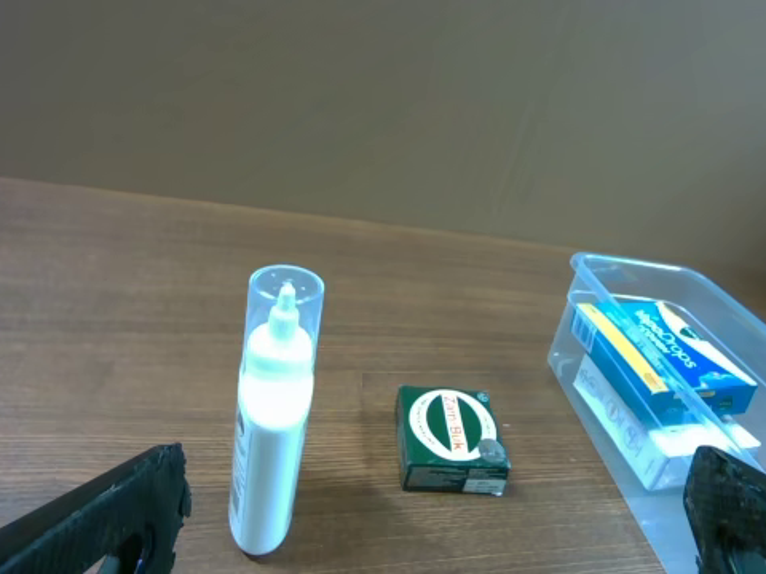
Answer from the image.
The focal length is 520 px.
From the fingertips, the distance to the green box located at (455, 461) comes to 215 millimetres.
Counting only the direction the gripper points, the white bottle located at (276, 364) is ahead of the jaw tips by 98 millimetres.
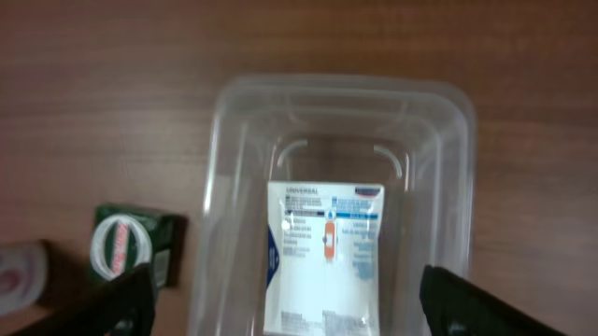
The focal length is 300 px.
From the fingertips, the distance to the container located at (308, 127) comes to 177 millimetres.
